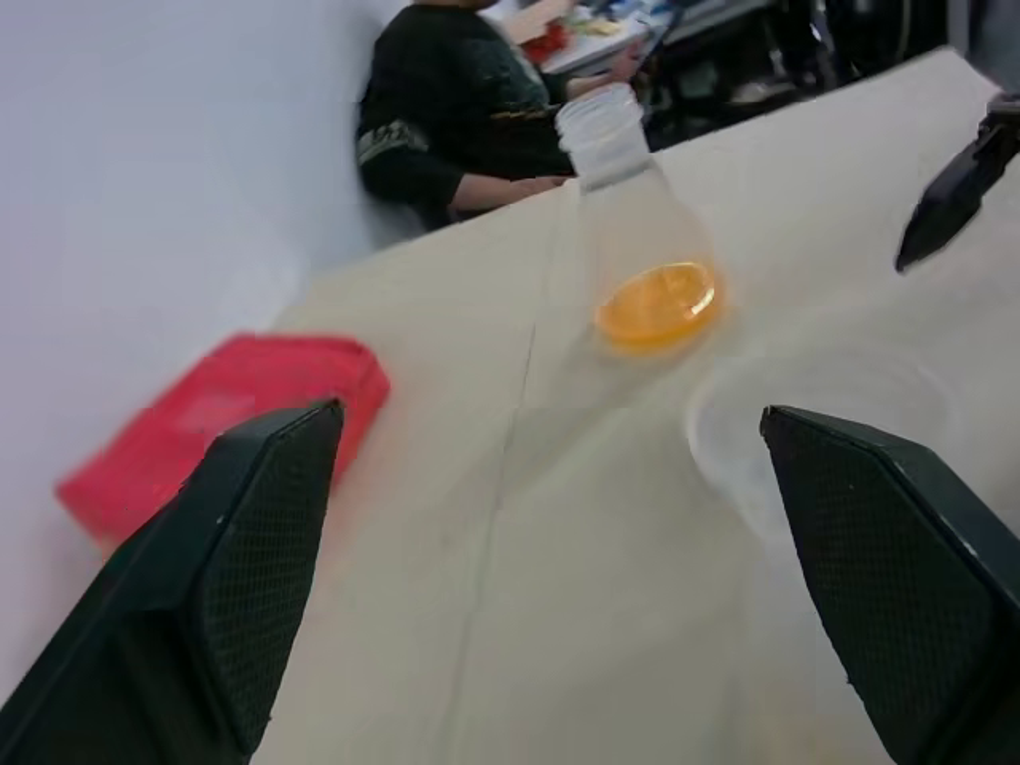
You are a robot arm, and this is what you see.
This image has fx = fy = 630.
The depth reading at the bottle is 425 mm.
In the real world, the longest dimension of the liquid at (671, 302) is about 93 mm.
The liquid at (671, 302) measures 54 mm across.
